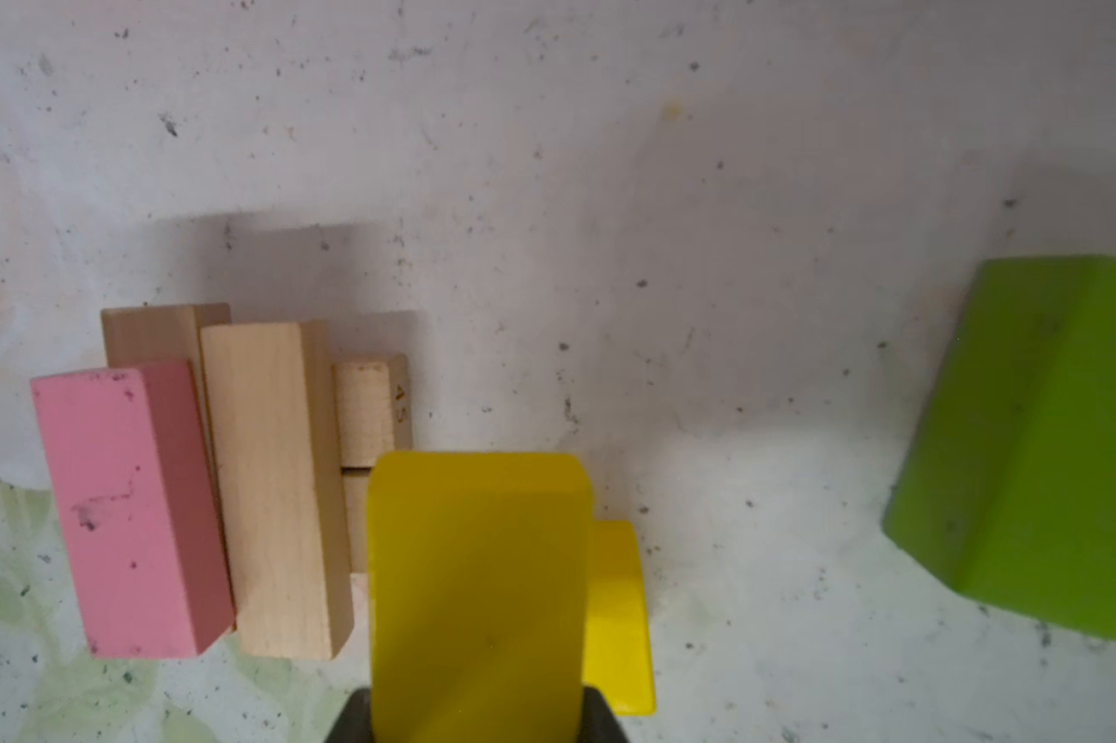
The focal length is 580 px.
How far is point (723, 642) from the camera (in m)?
0.148
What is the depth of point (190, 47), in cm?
14.7
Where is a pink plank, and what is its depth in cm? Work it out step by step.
Location: (122, 431)
Endpoints: (109, 369), (163, 657)
Span in pixels = √((163 - 109)² + (657 - 369)²) = 293 px
Actual span ≈ 6.0 cm
Distance = focal length · actual span / span in pixels = 580 · 6.0 / 293 = 11.9 cm
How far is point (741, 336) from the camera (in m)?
0.135
